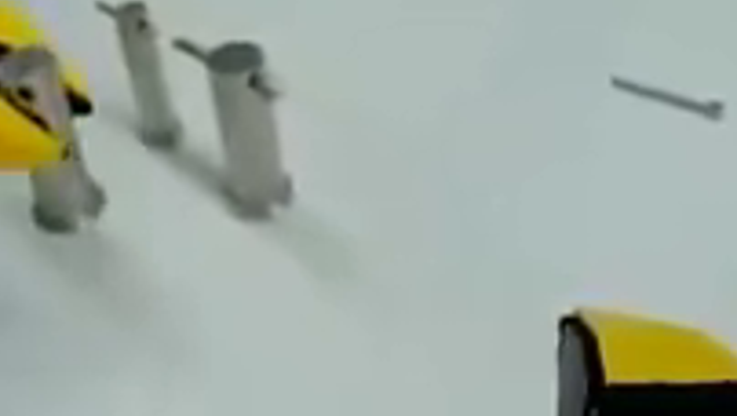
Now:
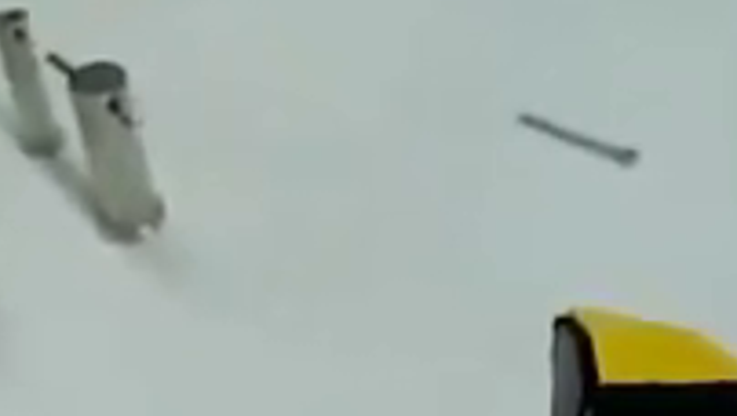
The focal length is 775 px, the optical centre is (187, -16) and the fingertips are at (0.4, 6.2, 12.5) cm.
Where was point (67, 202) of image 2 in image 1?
[191, 186]
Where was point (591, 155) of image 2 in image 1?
[680, 110]
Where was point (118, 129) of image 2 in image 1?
[257, 104]
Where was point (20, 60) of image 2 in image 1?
[141, 53]
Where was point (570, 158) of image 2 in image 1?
[659, 115]
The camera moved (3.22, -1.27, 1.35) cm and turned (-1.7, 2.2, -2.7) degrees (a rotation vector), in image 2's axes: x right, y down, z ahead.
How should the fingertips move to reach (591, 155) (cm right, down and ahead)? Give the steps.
Match in image 1: (680, 110)
Lens distortion: too large to triangulate
Estimated depth ≈ 26.2 cm
Right of the camera ≈ 15.4 cm
Down from the camera ≈ 6.5 cm
Offset = (right, down, depth) − fingertips = (15.4, 6.5, 26.2) − (0.4, 6.2, 12.5) = (15.0, 0.3, 13.7) cm
Between the fingers? no
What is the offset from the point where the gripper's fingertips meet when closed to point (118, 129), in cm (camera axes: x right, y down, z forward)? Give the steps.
Match in image 1: (257, 104)
Lens distortion: small
Without the rotation = (257, 104) rotated by (1.7, -2.2, 2.7) degrees = (222, 83)
Disparity in x = 222 − 118 = 104 px
Pixels from centre = 222 − 187 = 35 px
Depth = (focal length × move right − pixels from centre × move ahead) / disparity = (775 × 3.22 − 35 × 1.35) / 104 = (2495.5 − 47.25) / 104 = 2448.25 / 104 = 23.5 cm
Right of the camera = (x − centre x) × depth / focal length = (118 − 187) × 23.5 / 775 = -2.1 cm
Down from the camera = (y − centre y) × depth / focal length = (129 − (-16)) × 23.5 / 775 = 4.4 cm
Offset = (right, down, depth) − fingertips = (-2.1, 4.4, 23.5) − (0.4, 6.2, 12.5) = (-2.5, -1.8, 11.0) cm
Between the fingers? no
